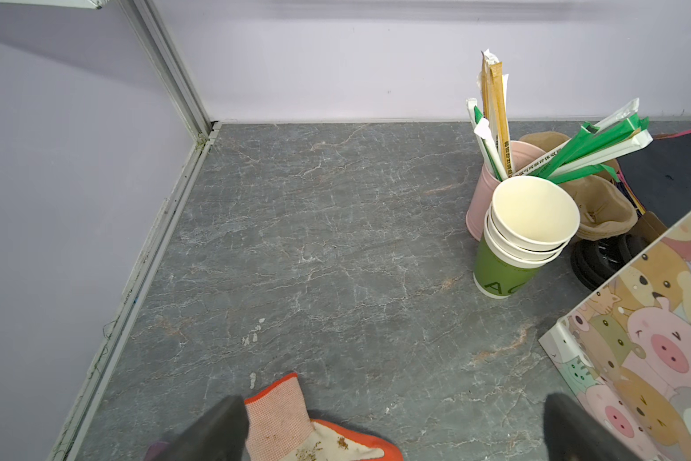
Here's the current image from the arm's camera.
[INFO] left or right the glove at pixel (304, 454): Left.
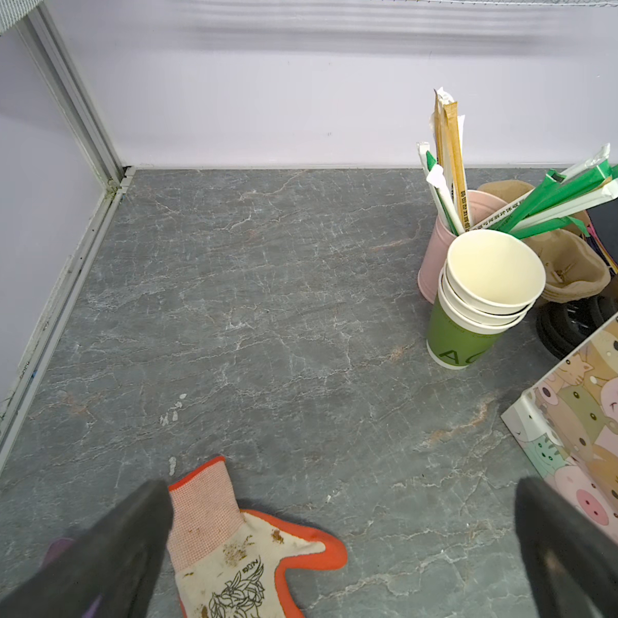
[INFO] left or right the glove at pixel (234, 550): Left.
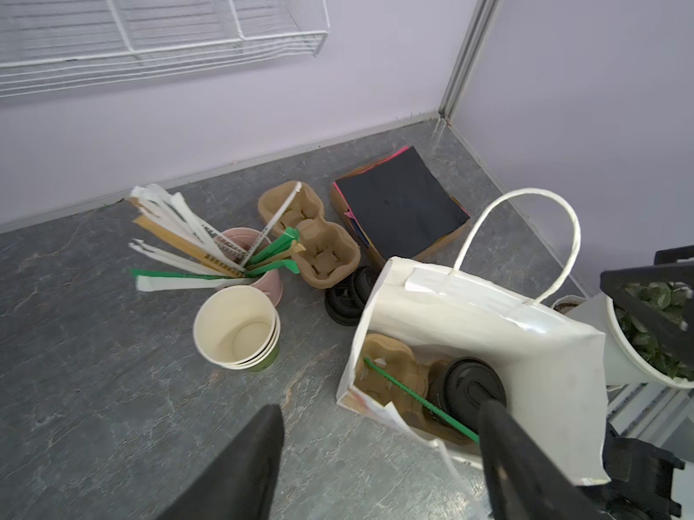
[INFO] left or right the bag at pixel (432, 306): Right.
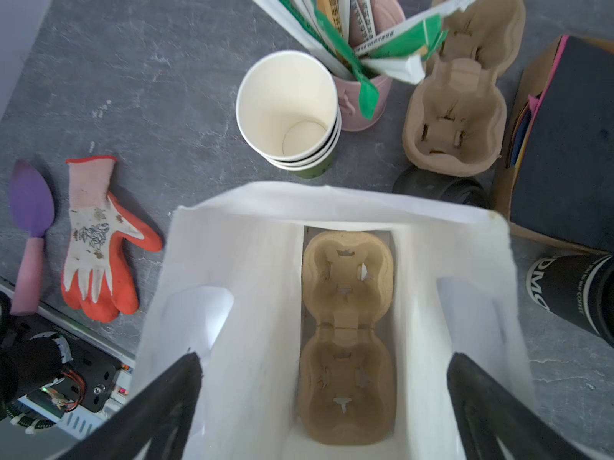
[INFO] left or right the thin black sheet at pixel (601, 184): Right.
